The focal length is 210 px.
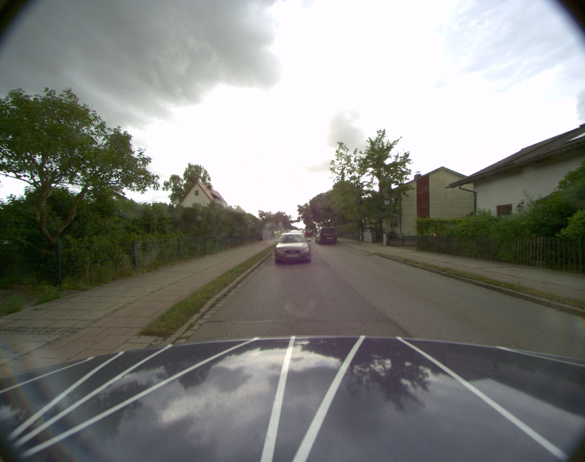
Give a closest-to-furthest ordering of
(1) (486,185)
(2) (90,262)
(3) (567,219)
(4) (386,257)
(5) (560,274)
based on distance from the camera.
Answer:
(2) (90,262), (5) (560,274), (3) (567,219), (4) (386,257), (1) (486,185)

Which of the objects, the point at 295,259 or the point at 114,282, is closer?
the point at 114,282

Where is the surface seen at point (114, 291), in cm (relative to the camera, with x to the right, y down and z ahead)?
(-471, 151, 539)

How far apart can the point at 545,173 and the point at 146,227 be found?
1941 centimetres

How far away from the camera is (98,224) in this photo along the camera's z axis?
6747mm

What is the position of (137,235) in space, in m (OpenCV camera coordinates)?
(-6.55, 0.10, 8.63)

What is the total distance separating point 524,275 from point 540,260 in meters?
0.87

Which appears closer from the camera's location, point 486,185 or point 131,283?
point 131,283

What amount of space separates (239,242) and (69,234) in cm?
1240

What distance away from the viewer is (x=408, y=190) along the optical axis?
21758mm

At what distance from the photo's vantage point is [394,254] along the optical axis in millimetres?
13010

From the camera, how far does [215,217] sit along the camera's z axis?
14819mm

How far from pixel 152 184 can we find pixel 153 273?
321cm

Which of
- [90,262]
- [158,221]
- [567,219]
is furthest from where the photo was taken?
[158,221]

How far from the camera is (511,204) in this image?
39.2 ft

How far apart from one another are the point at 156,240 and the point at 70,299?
4.80 metres

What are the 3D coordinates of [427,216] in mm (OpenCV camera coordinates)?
(15978, -2013, 24536)

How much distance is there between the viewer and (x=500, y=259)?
803 centimetres

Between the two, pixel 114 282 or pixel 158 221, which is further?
pixel 158 221

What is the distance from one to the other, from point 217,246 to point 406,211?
71.8ft

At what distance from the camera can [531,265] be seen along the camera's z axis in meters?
6.94

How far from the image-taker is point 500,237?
7954mm

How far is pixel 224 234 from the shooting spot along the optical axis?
15212mm
